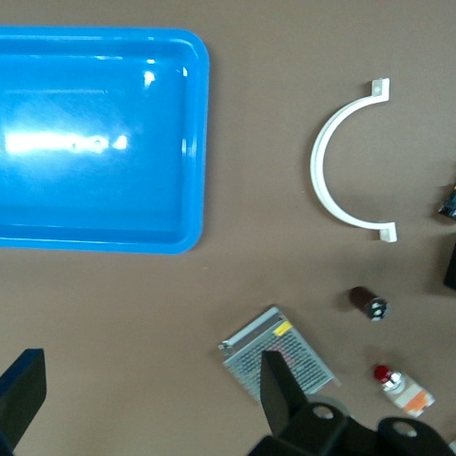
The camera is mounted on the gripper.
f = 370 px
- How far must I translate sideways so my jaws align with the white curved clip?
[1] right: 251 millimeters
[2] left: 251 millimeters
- 1
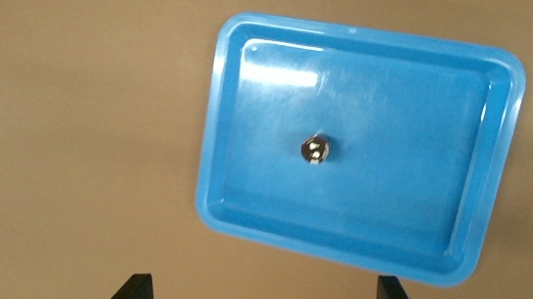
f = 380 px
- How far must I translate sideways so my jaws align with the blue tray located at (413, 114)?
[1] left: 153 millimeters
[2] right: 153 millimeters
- 2
